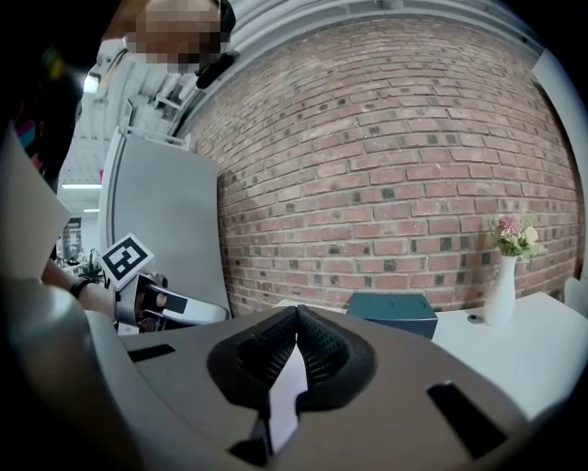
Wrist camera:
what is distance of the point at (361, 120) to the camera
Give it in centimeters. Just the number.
41.5
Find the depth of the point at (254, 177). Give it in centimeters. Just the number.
66.6
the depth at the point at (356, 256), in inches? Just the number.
18.5
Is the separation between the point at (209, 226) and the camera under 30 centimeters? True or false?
false
